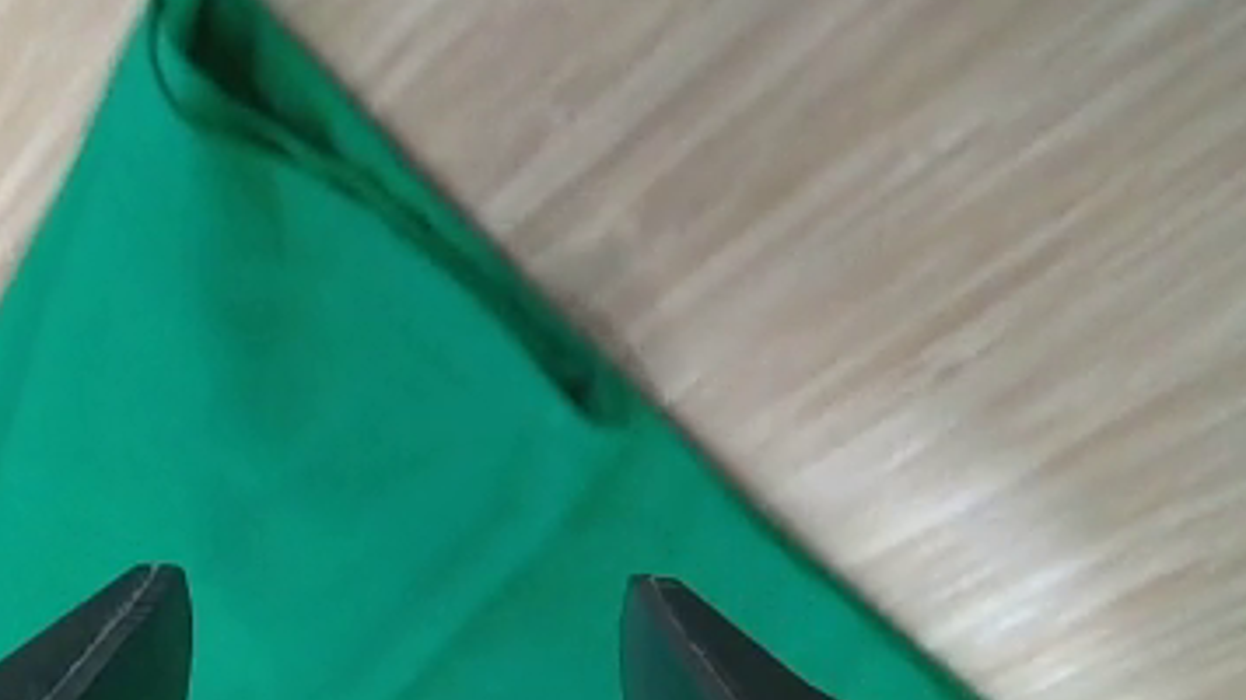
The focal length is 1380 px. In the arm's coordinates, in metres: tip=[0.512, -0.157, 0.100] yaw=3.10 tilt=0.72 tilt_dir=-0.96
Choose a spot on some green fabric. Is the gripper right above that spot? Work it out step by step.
Green fabric: pixel (257, 372)
Going straight down, the gripper lands at: (645, 402)
Error right in the image ≈ -0.072 m
Error up in the image ≈ -0.004 m
Image right, in the arm's axes = (cos(yaw), sin(yaw)) = (cos(3.10), sin(3.10)) = (-0.999, 0.042)
Image up, in the arm's axes = (-sin(yaw), cos(yaw)) = (-0.042, -0.999)
Move = error right · image right + error up · image up = -0.072 · (-0.999, 0.042) + (-0.004) · (-0.042, -0.999) = (0.072, 0.001) m
Goal = tip + move = (0.512, -0.157) + (0.072, 0.001) = (0.584, -0.156) m
Length of the move = √(0.072² + 0.001²) = 0.072 m
Lined up (within 0.02 m)? 0.072 ≥ 0.02, so no
